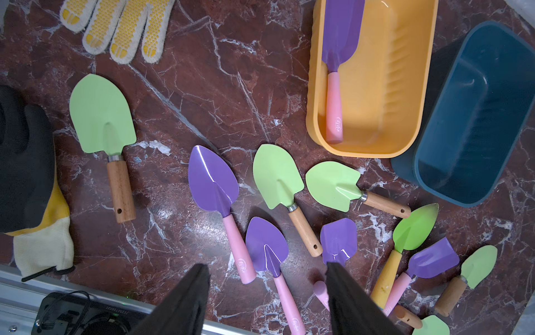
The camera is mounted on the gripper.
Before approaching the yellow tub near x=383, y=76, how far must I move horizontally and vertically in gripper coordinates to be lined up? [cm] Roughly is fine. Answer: The sideways and vertical offset from the gripper's axis to the yellow tub near x=383, y=76 is 20 cm to the right and 7 cm up.
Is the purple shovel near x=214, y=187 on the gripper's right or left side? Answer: Confirmed: left.
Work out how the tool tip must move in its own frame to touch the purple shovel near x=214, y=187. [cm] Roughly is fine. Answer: Move 8 cm to the left, 7 cm down and 19 cm forward.
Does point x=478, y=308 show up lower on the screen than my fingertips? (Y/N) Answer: Y.
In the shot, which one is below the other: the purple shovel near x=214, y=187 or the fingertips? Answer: The fingertips appear below the purple shovel near x=214, y=187 in the shot.
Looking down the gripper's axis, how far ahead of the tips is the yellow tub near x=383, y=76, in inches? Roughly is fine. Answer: Still 11 in.
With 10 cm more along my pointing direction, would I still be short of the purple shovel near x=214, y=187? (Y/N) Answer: Y
